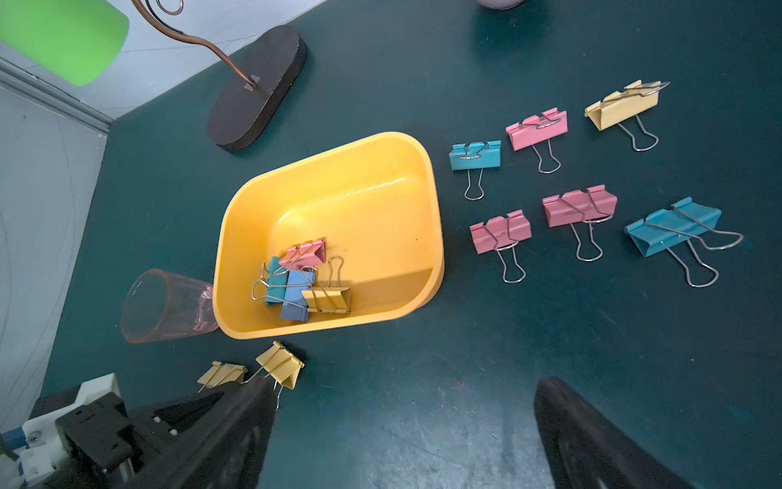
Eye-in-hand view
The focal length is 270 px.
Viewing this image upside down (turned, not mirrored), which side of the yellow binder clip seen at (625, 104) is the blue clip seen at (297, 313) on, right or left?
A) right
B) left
A
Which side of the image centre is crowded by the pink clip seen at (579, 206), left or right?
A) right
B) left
A
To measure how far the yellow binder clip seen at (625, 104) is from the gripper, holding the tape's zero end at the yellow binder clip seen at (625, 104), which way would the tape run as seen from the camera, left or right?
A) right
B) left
B
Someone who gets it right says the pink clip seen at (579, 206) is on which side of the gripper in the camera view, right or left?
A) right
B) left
A
